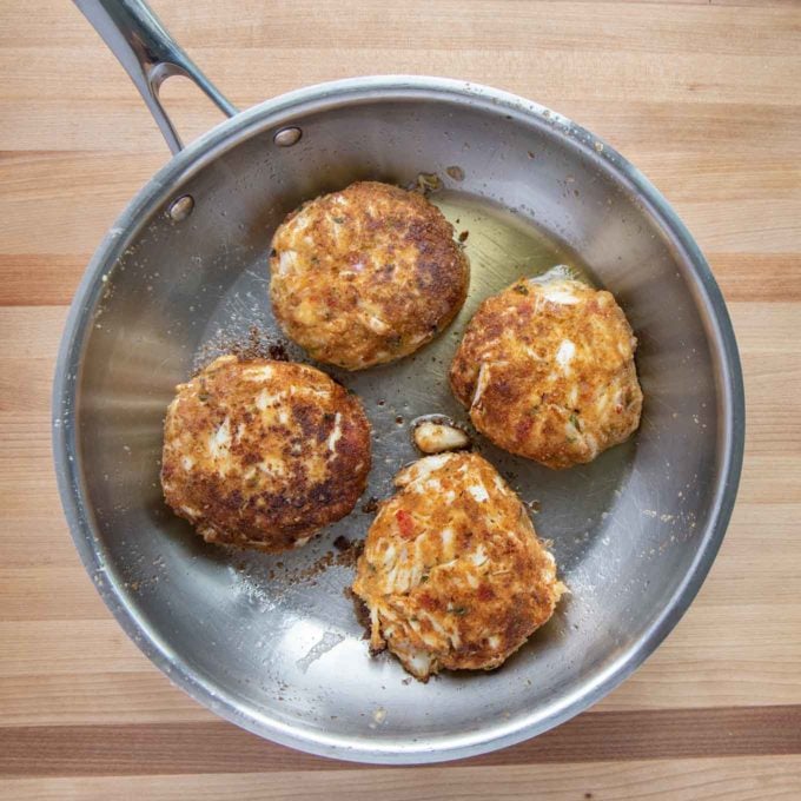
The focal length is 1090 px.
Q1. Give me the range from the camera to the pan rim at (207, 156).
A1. 43.2 cm

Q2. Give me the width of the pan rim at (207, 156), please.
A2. 27.1 cm

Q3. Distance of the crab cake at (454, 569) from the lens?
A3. 43.1 cm

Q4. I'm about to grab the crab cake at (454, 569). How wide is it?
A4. 8.6 cm

